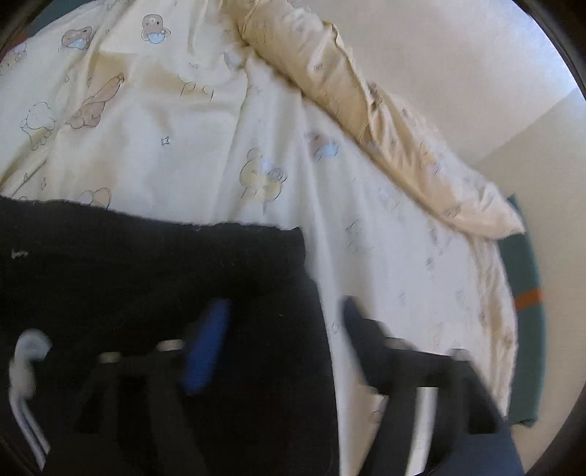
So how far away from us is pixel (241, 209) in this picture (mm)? About 165 mm.
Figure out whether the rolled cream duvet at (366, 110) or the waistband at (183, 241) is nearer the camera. The waistband, I think.
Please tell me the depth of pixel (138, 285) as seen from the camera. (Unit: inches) Close to 4.0 in.
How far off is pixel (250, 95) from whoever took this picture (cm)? The depth is 21.5 cm.
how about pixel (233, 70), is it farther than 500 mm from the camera No.
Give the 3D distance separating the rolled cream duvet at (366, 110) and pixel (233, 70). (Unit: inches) Roughly 8.1 in in a straight line.
